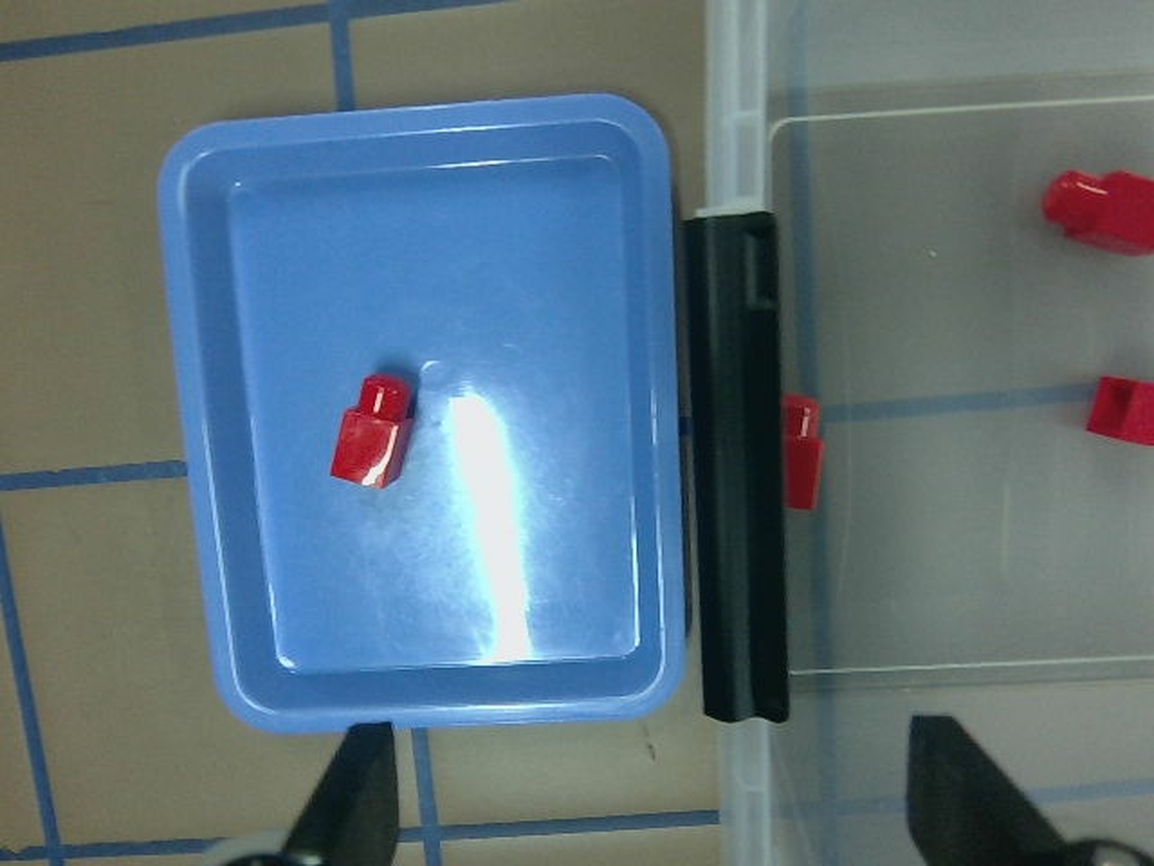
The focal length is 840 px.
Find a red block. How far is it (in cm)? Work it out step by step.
Position in the image: (374, 428)
Opposite edges: (361, 484), (388, 376)
Size in the image = sqrt((388 - 361)**2 + (484 - 376)**2) = 111 px
True size ~ 5.9 cm
Depth = focal length * true size / size in the image = 840 * 5.9 / 111 = 44.6 cm
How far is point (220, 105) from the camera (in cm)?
44.9
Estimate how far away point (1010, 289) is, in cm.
44.2
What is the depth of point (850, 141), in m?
0.435
